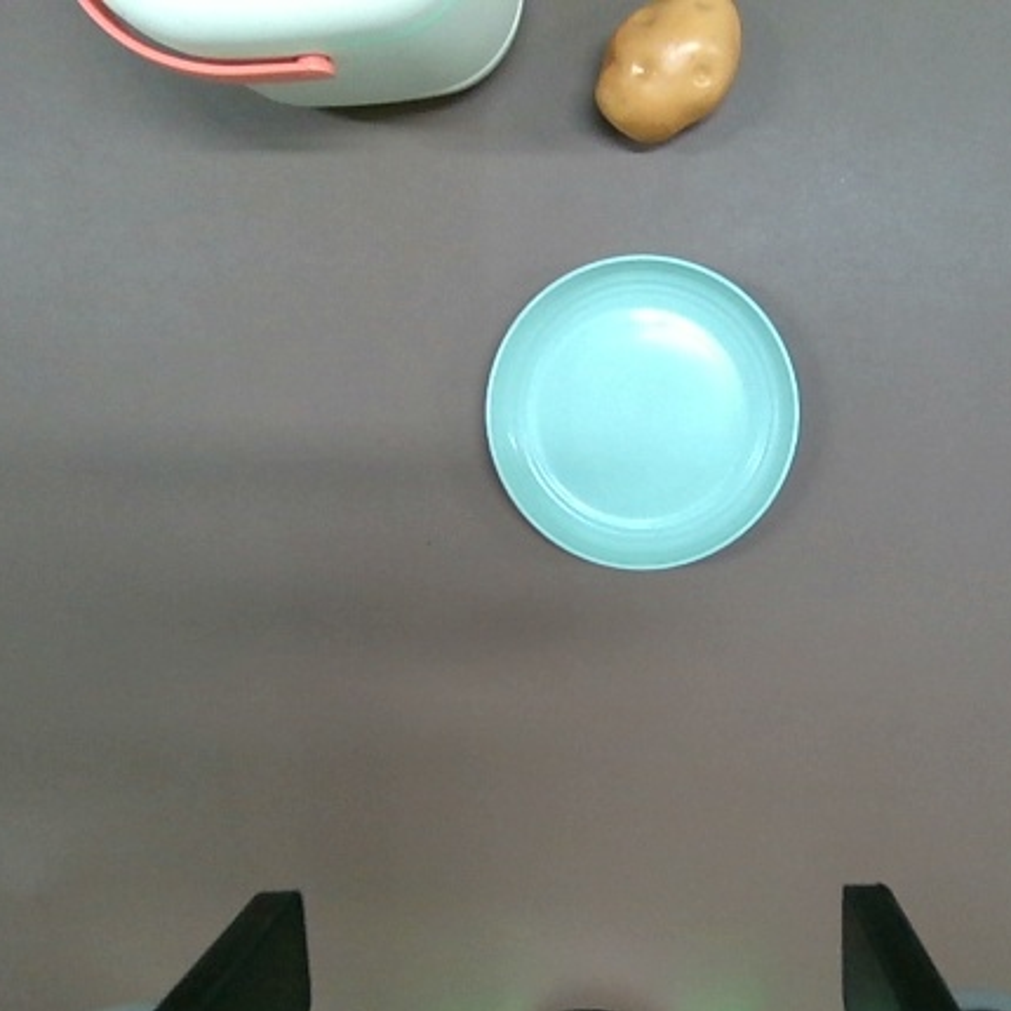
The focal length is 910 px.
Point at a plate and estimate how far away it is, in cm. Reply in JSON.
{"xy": [643, 382], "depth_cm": 59.3}
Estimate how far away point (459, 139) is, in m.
0.562
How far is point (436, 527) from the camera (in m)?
0.628
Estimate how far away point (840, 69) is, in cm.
54.6
